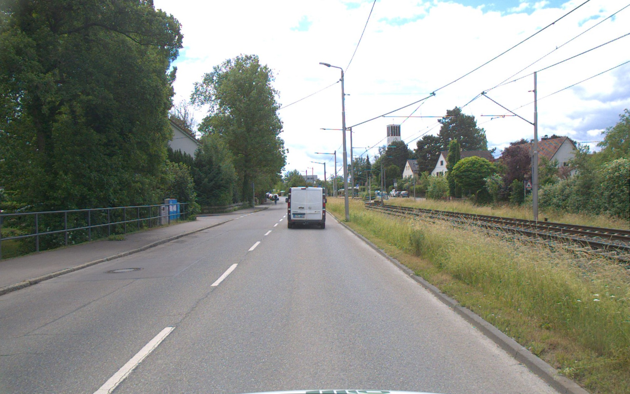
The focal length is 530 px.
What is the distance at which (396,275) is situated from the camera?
1047cm

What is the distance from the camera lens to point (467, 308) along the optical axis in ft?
23.4

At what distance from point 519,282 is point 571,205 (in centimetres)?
3791

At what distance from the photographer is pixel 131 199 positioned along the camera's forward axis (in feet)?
85.7

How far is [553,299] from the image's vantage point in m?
6.32

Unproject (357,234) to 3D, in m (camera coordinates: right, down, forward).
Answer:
(1.53, 1.59, 21.92)

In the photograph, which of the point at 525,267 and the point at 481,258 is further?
the point at 481,258

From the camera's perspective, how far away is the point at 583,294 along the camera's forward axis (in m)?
5.46

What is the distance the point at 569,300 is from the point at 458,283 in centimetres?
295

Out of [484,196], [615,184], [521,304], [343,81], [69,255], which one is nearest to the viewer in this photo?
[521,304]

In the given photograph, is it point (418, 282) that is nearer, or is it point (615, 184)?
point (418, 282)

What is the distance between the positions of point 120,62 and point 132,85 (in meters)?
0.90

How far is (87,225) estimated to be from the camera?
20331 millimetres

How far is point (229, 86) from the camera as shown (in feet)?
233

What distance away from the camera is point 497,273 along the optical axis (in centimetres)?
840

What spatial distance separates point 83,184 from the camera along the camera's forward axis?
2178cm

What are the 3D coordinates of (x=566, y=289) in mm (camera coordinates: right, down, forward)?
(2923, 1077, 6285)

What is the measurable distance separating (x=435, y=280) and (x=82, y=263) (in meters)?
8.83

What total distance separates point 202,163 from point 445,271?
1867 inches

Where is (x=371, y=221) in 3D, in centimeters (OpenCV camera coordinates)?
(223, 115, 2283)

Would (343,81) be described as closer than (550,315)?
No

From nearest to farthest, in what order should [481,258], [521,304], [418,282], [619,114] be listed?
1. [521,304]
2. [481,258]
3. [418,282]
4. [619,114]

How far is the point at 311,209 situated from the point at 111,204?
350 inches
